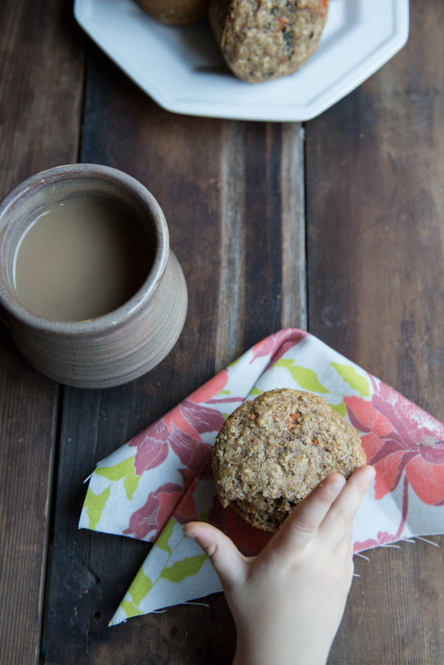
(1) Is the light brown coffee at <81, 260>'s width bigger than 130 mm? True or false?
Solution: false
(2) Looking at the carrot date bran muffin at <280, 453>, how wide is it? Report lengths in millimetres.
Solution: 66
